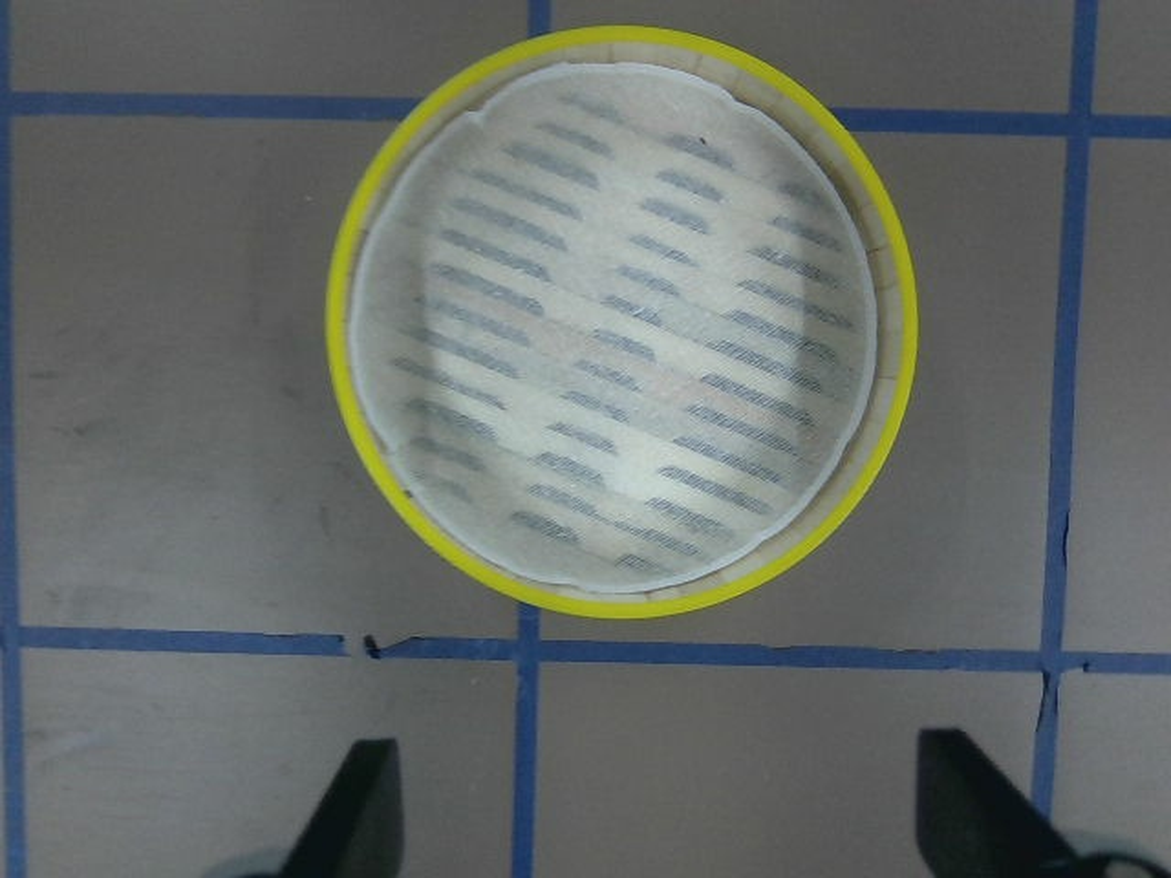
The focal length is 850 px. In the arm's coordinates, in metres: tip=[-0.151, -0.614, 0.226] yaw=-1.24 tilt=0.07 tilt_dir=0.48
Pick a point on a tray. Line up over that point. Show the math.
Tray: at (623, 319)
Where the gripper would land: (625, 565)
Gap right in the picture ≈ 0.001 m
Gap up in the picture ≈ 0.103 m
Picture right, in the arm's axes = (cos(yaw), sin(yaw)) = (cos(-1.24), sin(-1.24)) = (0.325, -0.946)
Picture up, in the arm's axes = (-sin(yaw), cos(yaw)) = (0.946, 0.325)
Move = gap right × picture right + gap up × picture up = 0.001 × (0.325, -0.946) + 0.103 × (0.946, 0.325) = (0.098, 0.033) m
Goal = tip + move = (-0.151, -0.614) + (0.098, 0.033) = (-0.053, -0.581) m
Length of the move = √(0.098² + 0.033²) = 0.103 m
Already lined up (within 0.02 m)? 0.103 ≥ 0.02, so no
